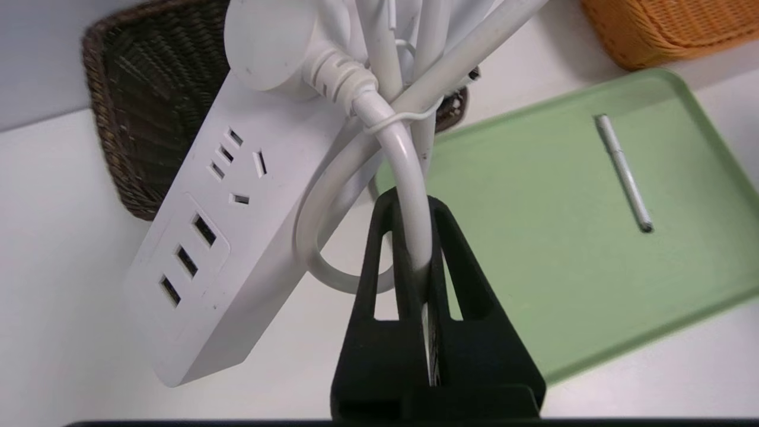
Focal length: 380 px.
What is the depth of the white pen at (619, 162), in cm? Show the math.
Actual size ≈ 13.7 cm
Edges: (599, 115), (649, 232)
Size in pixels = √((649 − 599)² + (232 − 115)²) = 127 px
Depth = focal length × actual size ÷ size in pixels = 380 × 13.7 ÷ 127 = 41.0 cm
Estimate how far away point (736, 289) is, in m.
0.383
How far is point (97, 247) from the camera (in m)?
0.383
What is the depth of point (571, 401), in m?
0.353
